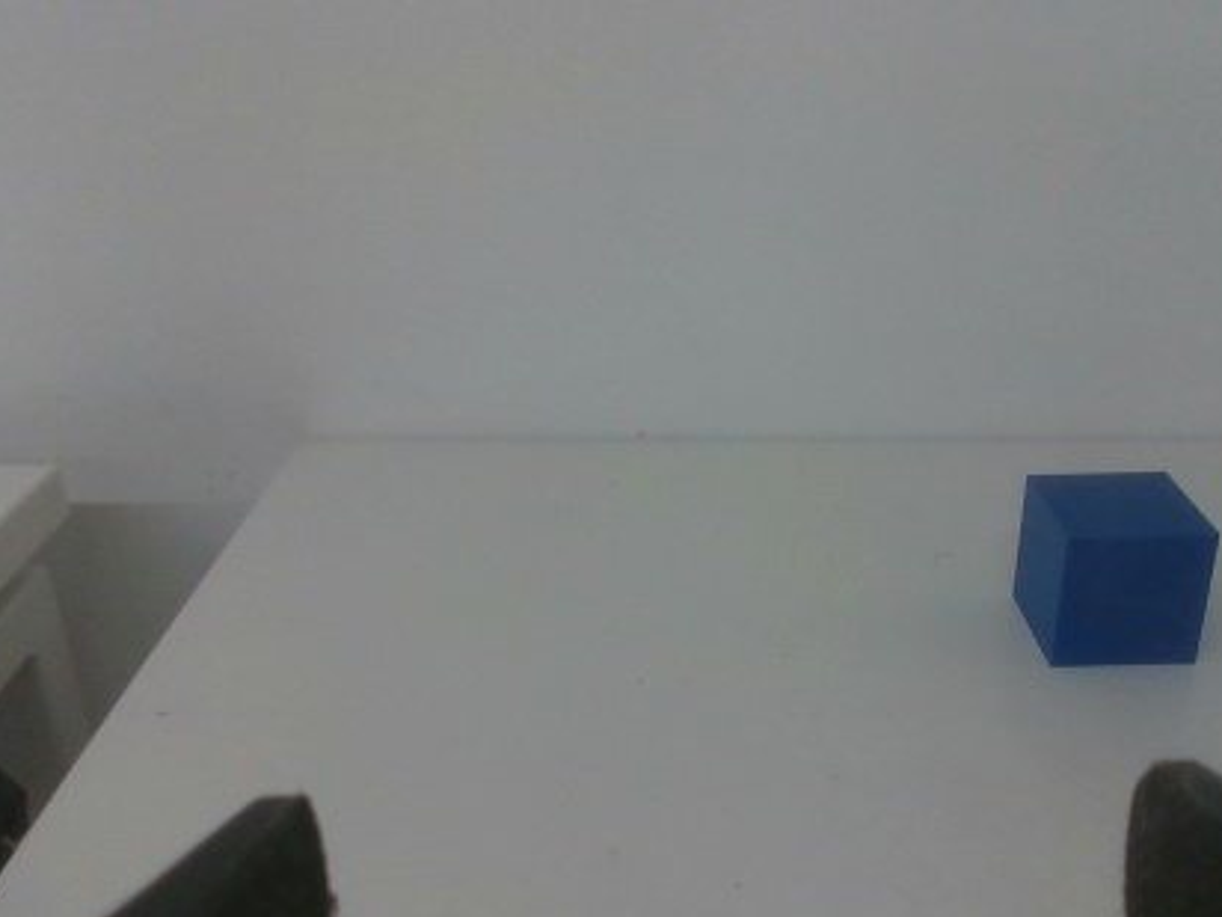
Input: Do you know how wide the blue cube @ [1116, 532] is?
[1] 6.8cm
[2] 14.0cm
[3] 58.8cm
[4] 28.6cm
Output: [1]
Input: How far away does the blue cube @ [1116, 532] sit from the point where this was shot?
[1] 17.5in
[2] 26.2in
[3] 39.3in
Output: [1]
